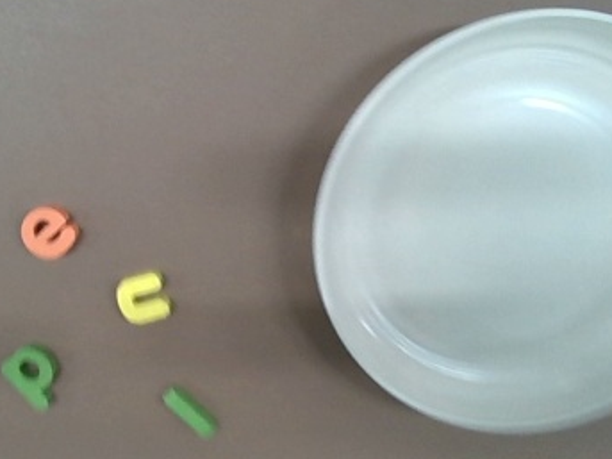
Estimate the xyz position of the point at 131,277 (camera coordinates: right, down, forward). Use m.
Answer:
(-0.089, 0.025, 0.343)

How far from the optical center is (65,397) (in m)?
0.36

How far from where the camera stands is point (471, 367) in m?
0.36

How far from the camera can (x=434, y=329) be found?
361mm

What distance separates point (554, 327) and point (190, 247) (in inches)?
7.39

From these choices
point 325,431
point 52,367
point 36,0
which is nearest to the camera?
point 36,0

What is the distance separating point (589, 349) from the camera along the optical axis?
366mm

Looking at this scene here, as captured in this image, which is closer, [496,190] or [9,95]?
[9,95]

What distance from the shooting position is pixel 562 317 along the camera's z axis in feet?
1.20

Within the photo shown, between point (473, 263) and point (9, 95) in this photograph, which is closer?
point (9, 95)

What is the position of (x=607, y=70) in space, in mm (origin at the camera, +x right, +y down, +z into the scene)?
(134, -71, 329)

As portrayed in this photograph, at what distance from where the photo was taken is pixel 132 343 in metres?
0.35

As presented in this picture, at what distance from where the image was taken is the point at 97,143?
1.069 feet

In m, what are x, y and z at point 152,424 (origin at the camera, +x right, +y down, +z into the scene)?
(-0.083, 0.105, 0.365)

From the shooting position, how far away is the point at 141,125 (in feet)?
1.07

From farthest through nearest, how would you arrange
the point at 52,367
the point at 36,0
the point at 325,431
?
1. the point at 325,431
2. the point at 52,367
3. the point at 36,0

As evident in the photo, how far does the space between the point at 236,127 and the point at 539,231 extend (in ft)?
0.51

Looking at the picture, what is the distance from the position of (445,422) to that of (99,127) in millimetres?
236

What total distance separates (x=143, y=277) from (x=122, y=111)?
3.24 inches

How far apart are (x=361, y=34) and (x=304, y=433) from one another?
207 mm

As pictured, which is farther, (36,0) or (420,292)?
(420,292)

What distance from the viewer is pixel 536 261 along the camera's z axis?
0.36 meters

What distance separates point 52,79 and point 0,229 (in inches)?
3.16
